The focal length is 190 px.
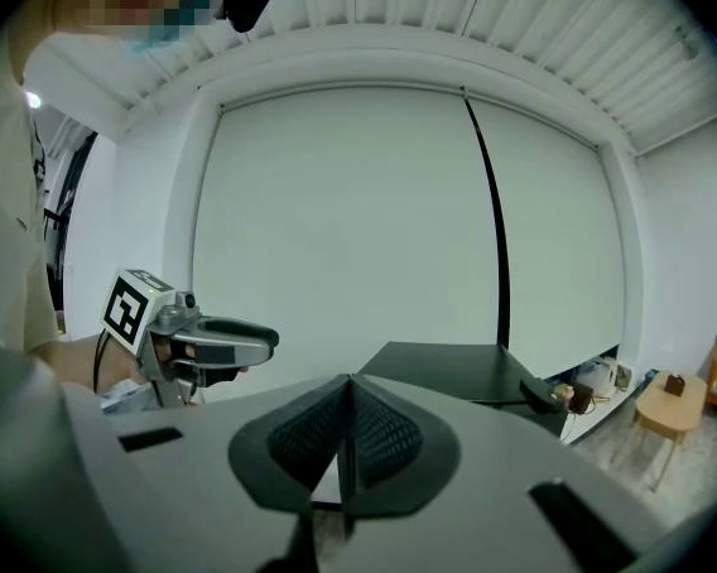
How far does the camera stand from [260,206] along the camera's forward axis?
0.909 m

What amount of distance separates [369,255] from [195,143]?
1322 millimetres

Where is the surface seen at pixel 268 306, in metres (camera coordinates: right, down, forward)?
(-0.458, 0.101, 0.907)

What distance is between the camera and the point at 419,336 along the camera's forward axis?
3.017 ft

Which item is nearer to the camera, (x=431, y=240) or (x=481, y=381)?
(x=481, y=381)

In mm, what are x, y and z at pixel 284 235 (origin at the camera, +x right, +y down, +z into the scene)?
(-374, -260, 909)

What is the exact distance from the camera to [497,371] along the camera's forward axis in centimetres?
35.4

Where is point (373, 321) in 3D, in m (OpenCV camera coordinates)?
(0.071, 0.169, 0.914)

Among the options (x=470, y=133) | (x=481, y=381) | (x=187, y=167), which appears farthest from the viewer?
(x=470, y=133)

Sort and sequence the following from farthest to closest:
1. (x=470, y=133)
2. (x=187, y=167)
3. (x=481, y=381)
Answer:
1. (x=470, y=133)
2. (x=187, y=167)
3. (x=481, y=381)

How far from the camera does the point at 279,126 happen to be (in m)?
0.912

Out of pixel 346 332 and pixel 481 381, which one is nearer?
pixel 481 381

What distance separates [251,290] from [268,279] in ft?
0.367

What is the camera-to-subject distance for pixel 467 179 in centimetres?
92.1

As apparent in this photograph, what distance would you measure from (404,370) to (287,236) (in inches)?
32.00

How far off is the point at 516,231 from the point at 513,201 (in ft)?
0.623

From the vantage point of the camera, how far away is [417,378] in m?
0.374

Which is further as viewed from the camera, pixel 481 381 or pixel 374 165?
pixel 374 165

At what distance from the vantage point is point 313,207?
0.911m

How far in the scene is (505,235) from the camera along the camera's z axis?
0.902 m

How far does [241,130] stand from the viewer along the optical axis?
91.2 cm

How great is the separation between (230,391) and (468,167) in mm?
1911

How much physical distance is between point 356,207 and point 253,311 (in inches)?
29.65
